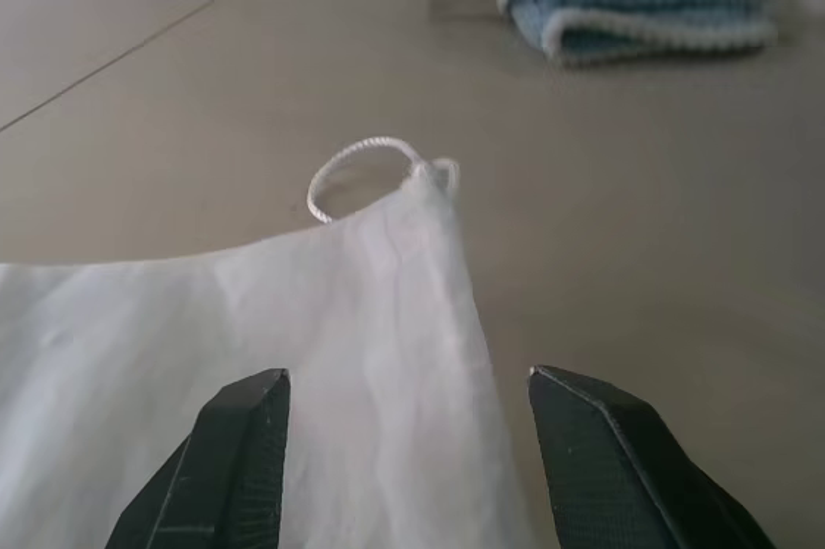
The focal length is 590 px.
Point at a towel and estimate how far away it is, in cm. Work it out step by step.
Pixel: (576, 30)
Opposite edges: (523, 32), (775, 32)
Size in pixels = 775 - 523 = 252 px
Actual size ≈ 10.3 cm
Distance from the camera = focal length × actual size / size in pixels = 590 × 10.3 / 252 = 24.1 cm
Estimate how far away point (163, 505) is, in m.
0.065
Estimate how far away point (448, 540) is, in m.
0.120
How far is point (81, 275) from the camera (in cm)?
17.2
